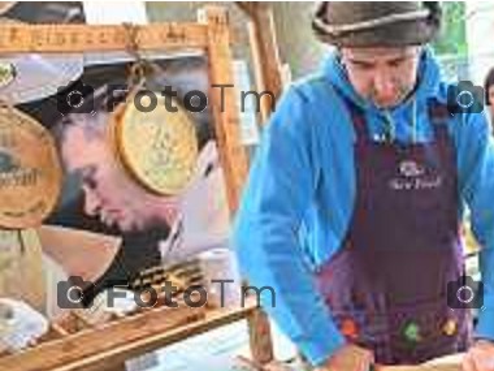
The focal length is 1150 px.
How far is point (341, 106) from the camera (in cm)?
215.6
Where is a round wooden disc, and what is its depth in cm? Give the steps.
Pixel: (156, 145)
Edge pixels: (129, 95), (181, 190)
Apparent size = sqrt((181 - 129)^2 + (190 - 95)^2) = 108 px
True size ≈ 32.3 cm
Depth = focal length * true size / apparent size = 1150 * 32.3 / 108 = 343.9 cm
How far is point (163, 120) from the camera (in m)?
3.489
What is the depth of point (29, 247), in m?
3.206
